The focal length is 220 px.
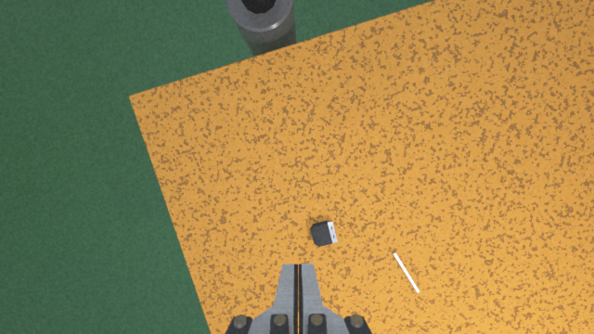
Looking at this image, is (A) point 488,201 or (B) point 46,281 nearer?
(A) point 488,201

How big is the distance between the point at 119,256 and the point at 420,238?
5.079 ft

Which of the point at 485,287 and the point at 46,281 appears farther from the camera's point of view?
the point at 46,281

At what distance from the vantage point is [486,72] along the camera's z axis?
1.001 feet

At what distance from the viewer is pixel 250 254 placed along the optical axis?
339mm

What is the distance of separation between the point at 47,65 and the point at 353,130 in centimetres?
168.2

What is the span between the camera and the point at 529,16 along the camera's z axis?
297 millimetres

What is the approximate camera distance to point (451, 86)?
12.13 inches

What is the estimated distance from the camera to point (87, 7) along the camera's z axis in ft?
3.660

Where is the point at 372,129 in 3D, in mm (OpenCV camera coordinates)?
(109, -54, 316)

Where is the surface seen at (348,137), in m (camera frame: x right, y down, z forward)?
(0.075, -0.042, 0.318)

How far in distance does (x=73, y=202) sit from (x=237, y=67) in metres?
1.501

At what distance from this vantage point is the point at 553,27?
297mm

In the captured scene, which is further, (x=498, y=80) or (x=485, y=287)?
(x=485, y=287)

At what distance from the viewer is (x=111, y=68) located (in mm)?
1141

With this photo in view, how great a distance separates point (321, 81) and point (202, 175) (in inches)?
8.76

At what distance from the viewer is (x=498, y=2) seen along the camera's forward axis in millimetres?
296
